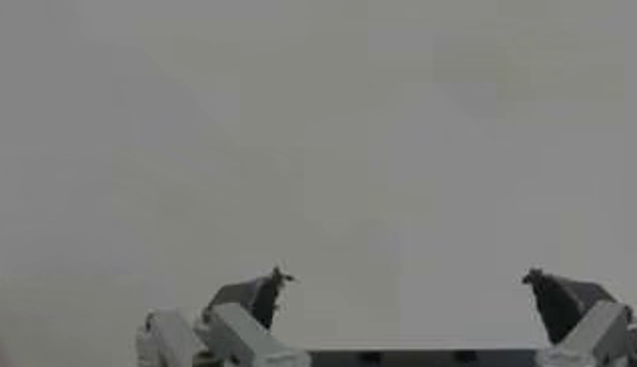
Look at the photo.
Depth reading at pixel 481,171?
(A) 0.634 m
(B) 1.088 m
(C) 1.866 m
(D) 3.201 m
A
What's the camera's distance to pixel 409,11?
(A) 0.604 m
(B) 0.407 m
A
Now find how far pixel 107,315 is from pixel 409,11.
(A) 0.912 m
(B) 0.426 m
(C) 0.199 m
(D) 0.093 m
B
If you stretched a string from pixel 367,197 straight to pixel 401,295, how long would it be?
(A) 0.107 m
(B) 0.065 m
A
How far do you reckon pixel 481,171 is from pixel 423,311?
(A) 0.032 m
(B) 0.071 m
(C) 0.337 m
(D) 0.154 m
D
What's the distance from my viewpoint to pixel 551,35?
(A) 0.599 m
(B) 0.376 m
A
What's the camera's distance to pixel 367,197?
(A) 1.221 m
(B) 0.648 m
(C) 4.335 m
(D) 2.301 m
B
